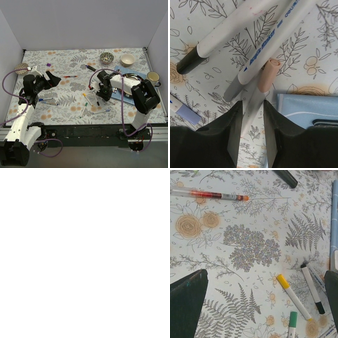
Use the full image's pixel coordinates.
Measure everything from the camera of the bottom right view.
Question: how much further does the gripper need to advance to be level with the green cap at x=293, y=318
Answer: Along the tool axis, the green cap at x=293, y=318 sits beyond the tool tip by 6.9cm.

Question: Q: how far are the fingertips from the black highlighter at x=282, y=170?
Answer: The distance from the fingertips to the black highlighter at x=282, y=170 is 37.5cm.

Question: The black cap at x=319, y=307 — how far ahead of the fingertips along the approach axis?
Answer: Along where the gripper points, the separation between its tips and the black cap at x=319, y=307 is 10.8cm.

